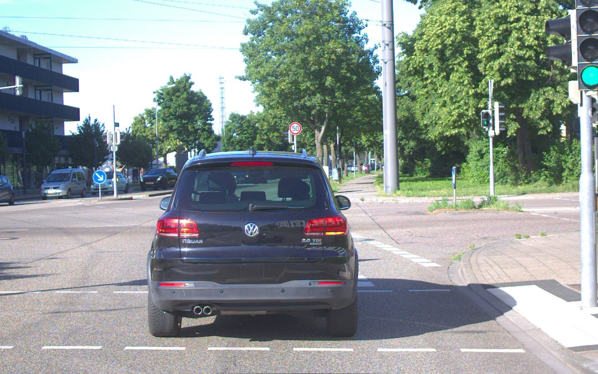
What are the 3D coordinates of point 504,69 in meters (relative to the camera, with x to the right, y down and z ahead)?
(7.66, -4.17, 39.37)

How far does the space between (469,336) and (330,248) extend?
6.06 feet

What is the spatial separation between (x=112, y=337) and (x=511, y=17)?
32481 millimetres

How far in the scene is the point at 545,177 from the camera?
141ft

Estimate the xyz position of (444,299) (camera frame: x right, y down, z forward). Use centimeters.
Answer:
(169, 133, 1222)

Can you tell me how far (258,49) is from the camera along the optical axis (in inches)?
2443

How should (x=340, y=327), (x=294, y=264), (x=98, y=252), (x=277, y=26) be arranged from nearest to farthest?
1. (x=294, y=264)
2. (x=340, y=327)
3. (x=98, y=252)
4. (x=277, y=26)

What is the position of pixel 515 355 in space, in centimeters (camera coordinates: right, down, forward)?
(180, 141, 880)

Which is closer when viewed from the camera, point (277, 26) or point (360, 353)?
point (360, 353)

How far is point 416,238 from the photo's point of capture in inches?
852

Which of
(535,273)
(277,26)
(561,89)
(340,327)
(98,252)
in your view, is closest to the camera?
(340,327)

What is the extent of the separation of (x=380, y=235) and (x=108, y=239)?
5.70 m

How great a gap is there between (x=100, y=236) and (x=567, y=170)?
2305 cm

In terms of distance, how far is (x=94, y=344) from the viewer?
9.22 metres

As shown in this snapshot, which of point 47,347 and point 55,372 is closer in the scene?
point 55,372

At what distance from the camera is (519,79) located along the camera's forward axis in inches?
1557

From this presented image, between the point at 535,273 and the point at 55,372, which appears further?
the point at 535,273

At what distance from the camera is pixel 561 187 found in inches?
1606

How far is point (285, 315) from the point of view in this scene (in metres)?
8.61

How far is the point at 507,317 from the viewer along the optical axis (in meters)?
11.0

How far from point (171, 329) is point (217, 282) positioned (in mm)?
836

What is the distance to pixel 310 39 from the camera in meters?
58.4

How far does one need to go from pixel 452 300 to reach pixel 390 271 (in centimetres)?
305
